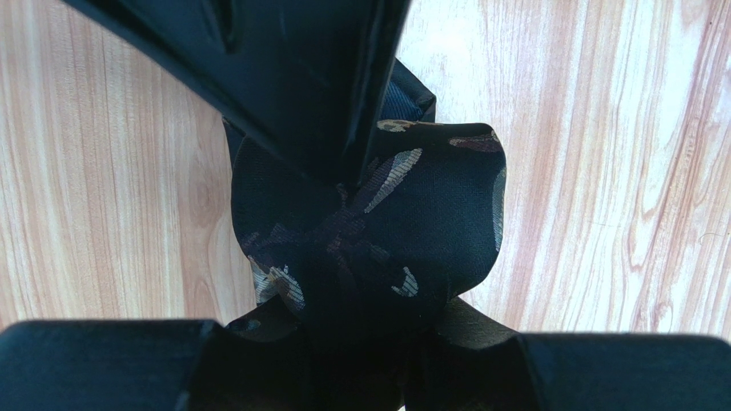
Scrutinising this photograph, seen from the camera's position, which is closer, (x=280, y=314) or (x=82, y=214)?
(x=280, y=314)

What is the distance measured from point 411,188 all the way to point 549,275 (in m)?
0.12

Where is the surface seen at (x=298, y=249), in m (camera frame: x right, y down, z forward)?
(-0.015, 0.008, 0.078)

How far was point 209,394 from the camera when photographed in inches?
1.41

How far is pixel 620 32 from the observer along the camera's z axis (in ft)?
0.46

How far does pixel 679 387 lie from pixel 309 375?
0.06m

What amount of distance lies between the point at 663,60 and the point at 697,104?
0.94 inches

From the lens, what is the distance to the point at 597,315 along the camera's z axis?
169 mm

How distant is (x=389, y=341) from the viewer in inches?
3.21

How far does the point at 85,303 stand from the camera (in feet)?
0.53

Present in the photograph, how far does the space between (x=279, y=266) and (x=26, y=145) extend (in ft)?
0.45

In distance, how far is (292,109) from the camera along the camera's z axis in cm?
6.1

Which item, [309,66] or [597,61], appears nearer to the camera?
[309,66]

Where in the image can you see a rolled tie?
(378, 223)

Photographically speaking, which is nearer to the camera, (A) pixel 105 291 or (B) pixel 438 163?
(B) pixel 438 163

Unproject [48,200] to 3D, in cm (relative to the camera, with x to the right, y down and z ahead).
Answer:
(-13.1, -0.4, 14.9)

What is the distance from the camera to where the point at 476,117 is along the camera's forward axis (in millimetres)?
147

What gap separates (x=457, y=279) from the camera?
0.261 feet
